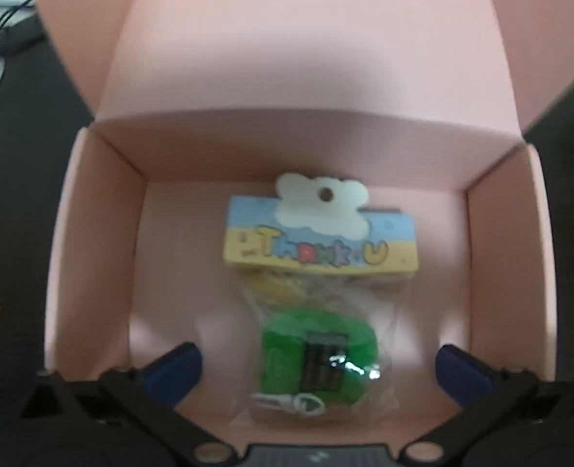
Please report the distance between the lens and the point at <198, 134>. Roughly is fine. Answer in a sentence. The scene depth at the point at <198, 134> is 13 centimeters.
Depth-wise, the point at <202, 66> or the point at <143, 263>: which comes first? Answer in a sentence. Checking the point at <202, 66> against the point at <143, 263>, the one with less depth is the point at <202, 66>.
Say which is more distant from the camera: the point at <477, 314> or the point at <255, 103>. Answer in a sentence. Of the two, the point at <477, 314> and the point at <255, 103>, the farther is the point at <477, 314>.
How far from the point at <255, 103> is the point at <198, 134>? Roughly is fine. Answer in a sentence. The segment joining the point at <198, 134> and the point at <255, 103> has a length of 3 centimeters.
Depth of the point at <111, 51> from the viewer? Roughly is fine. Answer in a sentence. The picture puts the point at <111, 51> at a depth of 13 centimeters.
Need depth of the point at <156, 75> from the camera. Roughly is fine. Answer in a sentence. The point at <156, 75> appears at a camera distance of 13 centimeters.
